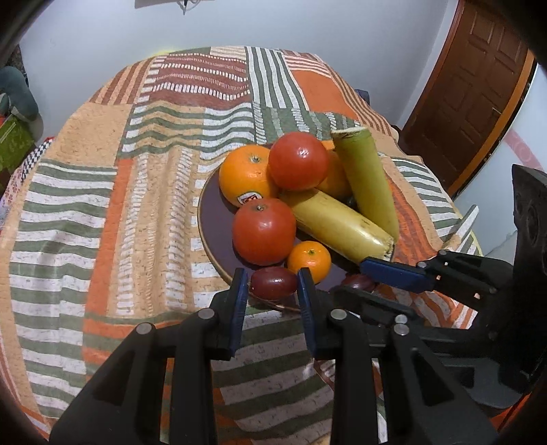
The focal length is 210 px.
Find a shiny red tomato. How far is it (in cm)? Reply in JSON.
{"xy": [299, 158], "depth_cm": 14.2}
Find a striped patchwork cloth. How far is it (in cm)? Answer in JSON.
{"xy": [101, 246], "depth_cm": 15.1}
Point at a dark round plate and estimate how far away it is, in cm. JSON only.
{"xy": [215, 212], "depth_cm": 17.8}
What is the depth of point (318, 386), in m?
0.109
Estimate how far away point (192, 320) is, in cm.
7.1
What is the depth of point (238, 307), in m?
0.087
